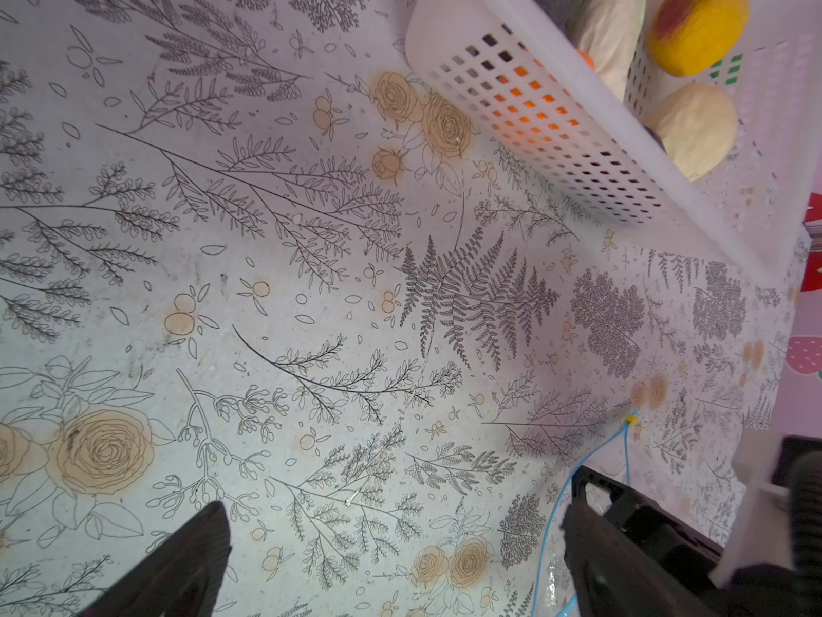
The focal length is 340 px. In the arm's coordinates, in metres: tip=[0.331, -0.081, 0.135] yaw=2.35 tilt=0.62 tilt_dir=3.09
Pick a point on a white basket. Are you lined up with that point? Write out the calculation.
White basket: at (490, 52)
Spot straight below the gripper: (296, 404)
Error right in the image ≈ 0.077 m
Error up in the image ≈ 0.167 m
Image right, in the arm's axes = (cos(yaw), sin(yaw)) = (cos(2.35), sin(2.35)) = (-0.703, 0.711)
Image up, in the arm's axes = (-sin(yaw), cos(yaw)) = (-0.711, -0.703)
Move = error right · image right + error up · image up = 0.077 · (-0.703, 0.711) + 0.167 · (-0.711, -0.703) = (-0.173, -0.063) m
New position = tip + move = (0.331, -0.081) + (-0.173, -0.063) = (0.158, -0.144) m
Distance to move = √((-0.173)² + (-0.063)²) = 0.184 m
Lined up (within 0.02 m)? 0.184 ≥ 0.02, so no
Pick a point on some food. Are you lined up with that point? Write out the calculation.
Food: at (692, 121)
Spot straight below the gripper: (296, 404)
Error right in the image ≈ 0.291 m
Error up in the image ≈ 0.186 m
Image right, in the arm's axes = (cos(yaw), sin(yaw)) = (cos(2.35), sin(2.35)) = (-0.703, 0.711)
Image up, in the arm's axes = (-sin(yaw), cos(yaw)) = (-0.711, -0.703)
Move = error right · image right + error up · image up = 0.291 · (-0.703, 0.711) + 0.186 · (-0.711, -0.703) = (-0.337, 0.076) m
New position = tip + move = (0.331, -0.081) + (-0.337, 0.076) = (-0.006, -0.005) m
Distance to move = √((-0.337)² + 0.076²) = 0.345 m
Lined up (within 0.02 m)? 0.345 ≥ 0.02, so no
